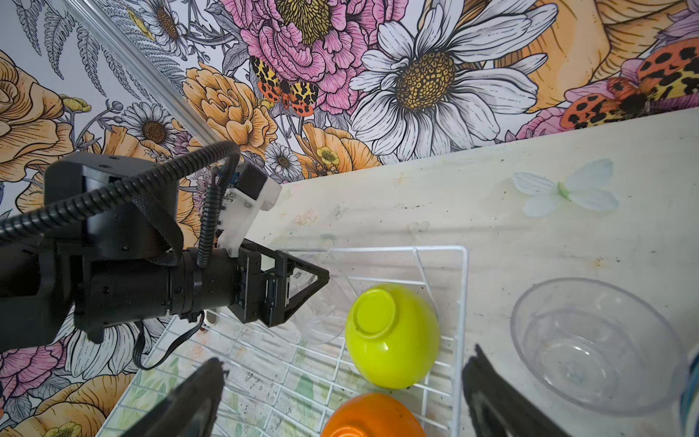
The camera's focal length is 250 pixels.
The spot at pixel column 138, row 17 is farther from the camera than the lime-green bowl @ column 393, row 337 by 29.2 centimetres.
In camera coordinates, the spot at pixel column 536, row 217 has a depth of 31.6 centimetres.
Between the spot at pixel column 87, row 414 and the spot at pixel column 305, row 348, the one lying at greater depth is the spot at pixel column 87, row 414.
